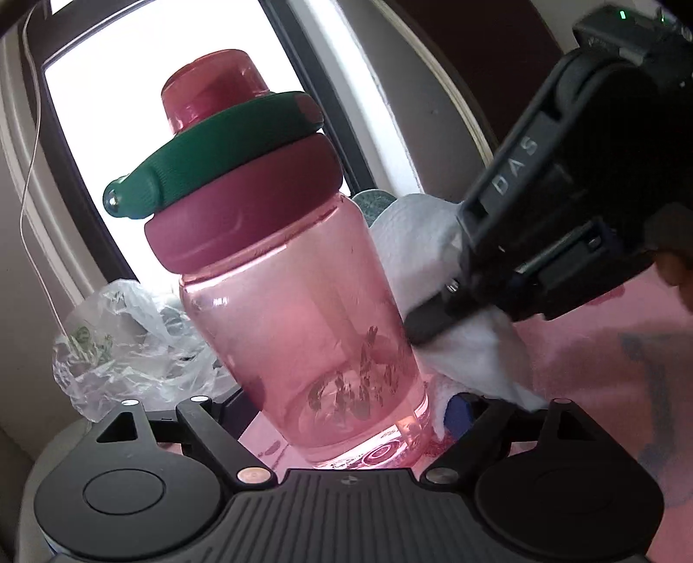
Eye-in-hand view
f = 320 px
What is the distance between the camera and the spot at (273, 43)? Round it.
~49 cm

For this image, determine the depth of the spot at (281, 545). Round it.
~4 cm

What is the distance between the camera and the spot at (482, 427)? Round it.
~8 cm

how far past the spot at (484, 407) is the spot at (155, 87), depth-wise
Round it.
~36 cm

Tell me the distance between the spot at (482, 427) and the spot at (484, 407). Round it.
~2 cm

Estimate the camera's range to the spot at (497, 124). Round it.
~37 cm

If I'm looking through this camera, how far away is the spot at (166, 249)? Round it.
~8 cm

